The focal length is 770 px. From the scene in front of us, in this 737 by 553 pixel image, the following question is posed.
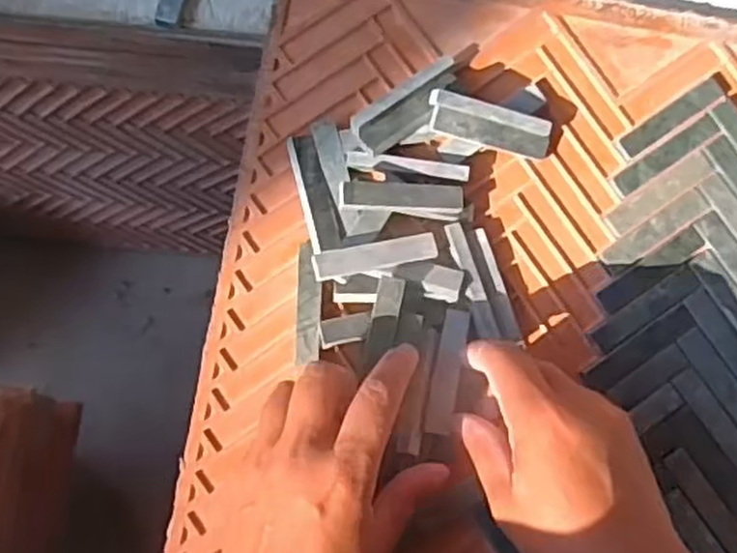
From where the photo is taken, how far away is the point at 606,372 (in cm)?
38.7

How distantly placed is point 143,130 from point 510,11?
343 mm

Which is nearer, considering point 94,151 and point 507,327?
point 507,327

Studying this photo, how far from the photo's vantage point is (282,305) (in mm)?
397

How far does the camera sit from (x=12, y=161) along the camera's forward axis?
68.4 cm

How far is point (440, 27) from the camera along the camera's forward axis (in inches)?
16.14

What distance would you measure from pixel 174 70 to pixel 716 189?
397 millimetres

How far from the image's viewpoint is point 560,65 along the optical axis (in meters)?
0.409

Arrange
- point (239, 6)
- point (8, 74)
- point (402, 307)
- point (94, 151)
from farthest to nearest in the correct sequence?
1. point (94, 151)
2. point (8, 74)
3. point (239, 6)
4. point (402, 307)

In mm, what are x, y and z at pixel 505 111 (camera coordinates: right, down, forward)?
(69, -82, 386)

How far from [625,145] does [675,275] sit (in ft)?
0.235

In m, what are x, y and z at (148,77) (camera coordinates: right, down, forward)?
(-0.167, -0.150, 0.581)

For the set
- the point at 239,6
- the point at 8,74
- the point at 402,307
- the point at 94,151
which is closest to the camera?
the point at 402,307

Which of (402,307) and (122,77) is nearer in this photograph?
(402,307)

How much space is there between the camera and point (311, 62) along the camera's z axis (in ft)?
1.335

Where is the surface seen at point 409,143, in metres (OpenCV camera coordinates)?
(0.021, -0.069, 0.402)

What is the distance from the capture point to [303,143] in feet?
1.292

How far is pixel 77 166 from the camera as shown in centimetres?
69.2

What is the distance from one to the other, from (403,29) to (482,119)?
0.070 meters

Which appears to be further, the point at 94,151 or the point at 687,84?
the point at 94,151

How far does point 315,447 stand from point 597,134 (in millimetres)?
219

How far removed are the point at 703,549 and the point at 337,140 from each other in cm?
27.0

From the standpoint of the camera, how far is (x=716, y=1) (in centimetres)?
42.3
